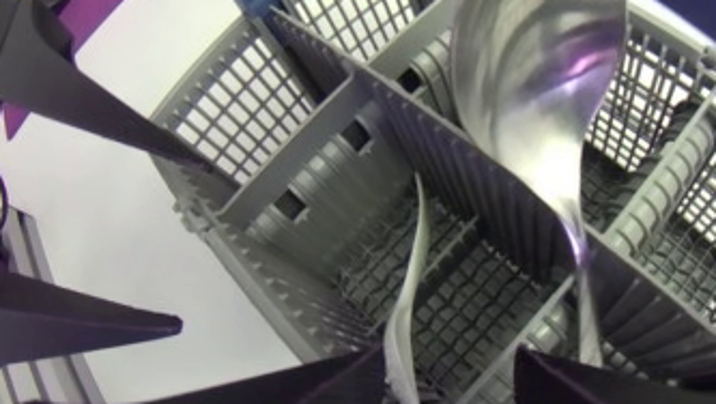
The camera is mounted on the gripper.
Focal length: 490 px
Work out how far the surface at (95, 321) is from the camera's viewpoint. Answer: 12.8 centimetres
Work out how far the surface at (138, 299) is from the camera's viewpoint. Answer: 31.1 centimetres
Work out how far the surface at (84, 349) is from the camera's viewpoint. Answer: 12.7 centimetres
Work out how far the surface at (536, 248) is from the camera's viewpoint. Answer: 18.9 centimetres
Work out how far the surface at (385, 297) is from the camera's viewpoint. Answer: 24.8 centimetres
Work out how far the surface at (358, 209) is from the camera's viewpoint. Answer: 23.9 centimetres
